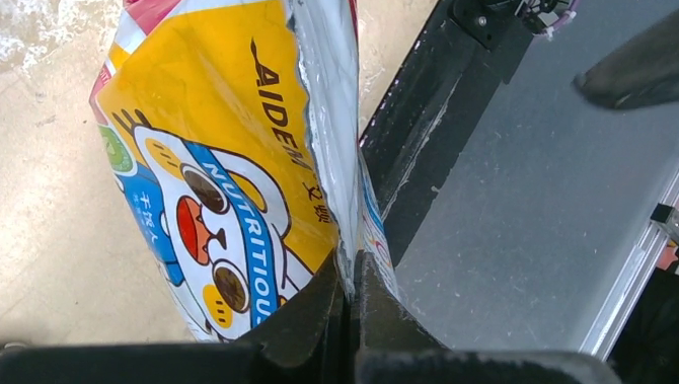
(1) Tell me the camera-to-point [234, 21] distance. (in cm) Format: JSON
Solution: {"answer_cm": 12.2}
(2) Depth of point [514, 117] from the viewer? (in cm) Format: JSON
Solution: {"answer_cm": 49.4}
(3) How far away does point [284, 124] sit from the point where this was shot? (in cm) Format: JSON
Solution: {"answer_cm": 13.1}
